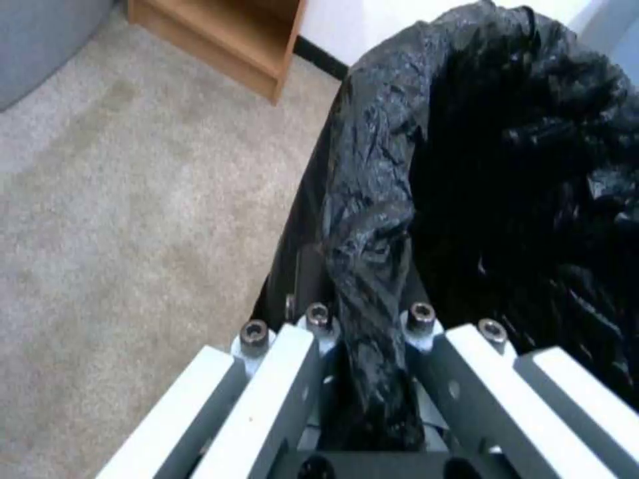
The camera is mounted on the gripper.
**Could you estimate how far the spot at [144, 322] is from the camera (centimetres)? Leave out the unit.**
44.1

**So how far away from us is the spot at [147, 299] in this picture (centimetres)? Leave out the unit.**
45.8

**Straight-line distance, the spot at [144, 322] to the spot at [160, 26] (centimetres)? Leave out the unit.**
62.4

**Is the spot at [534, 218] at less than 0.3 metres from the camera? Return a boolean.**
true

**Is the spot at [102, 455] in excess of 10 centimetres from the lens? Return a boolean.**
true

